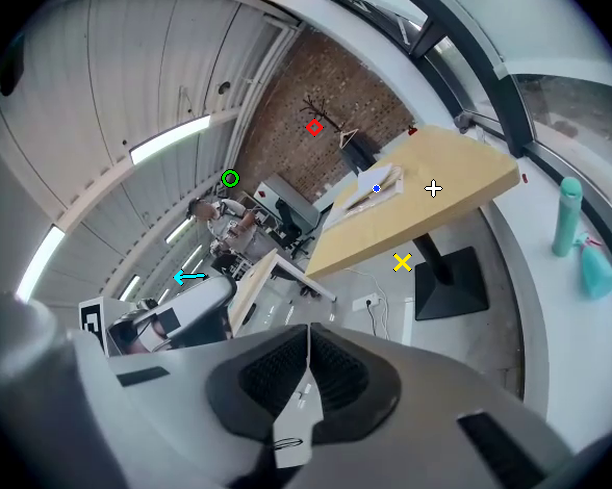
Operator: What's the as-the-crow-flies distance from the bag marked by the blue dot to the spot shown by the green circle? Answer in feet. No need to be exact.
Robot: 15ft
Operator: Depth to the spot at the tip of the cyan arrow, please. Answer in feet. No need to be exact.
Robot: 15ft
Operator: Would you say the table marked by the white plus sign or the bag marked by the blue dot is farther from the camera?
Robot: the bag
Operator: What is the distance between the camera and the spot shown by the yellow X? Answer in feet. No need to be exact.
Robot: 4ft
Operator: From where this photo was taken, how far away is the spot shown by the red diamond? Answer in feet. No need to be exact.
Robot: 8ft
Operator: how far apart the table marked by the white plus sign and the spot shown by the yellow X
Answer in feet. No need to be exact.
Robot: 3ft
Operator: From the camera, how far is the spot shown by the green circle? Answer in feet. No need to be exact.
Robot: 13ft
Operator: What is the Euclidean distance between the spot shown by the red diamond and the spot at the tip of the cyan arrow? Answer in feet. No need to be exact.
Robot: 20ft
